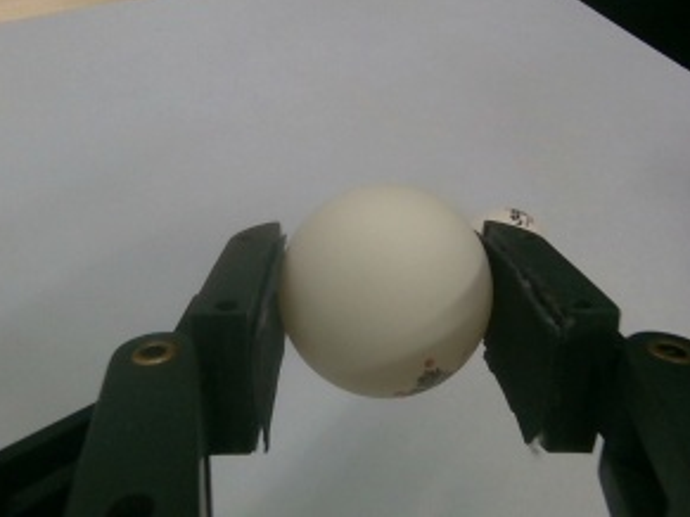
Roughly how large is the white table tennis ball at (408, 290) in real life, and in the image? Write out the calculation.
Physical span ≈ 3.3 cm
Edges: (280, 290), (492, 290)
Span in the image = 492 - 280 = 212 px
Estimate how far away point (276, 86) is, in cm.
30.8
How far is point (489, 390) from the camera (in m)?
0.221
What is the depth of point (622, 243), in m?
0.301
